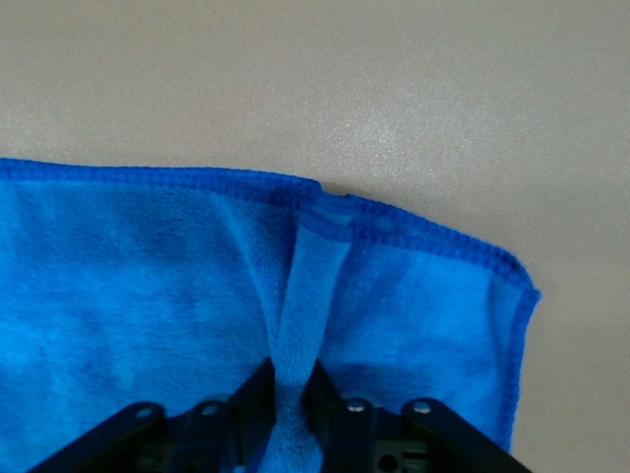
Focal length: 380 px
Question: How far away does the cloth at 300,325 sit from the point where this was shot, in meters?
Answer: Its depth is about 0.133 m.

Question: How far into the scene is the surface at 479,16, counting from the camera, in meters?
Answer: About 0.131 m.

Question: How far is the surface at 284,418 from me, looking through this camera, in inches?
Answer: 5.2 in.

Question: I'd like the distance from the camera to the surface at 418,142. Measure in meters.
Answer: About 0.138 m.

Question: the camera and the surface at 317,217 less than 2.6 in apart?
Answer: No.

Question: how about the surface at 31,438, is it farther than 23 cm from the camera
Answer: No.

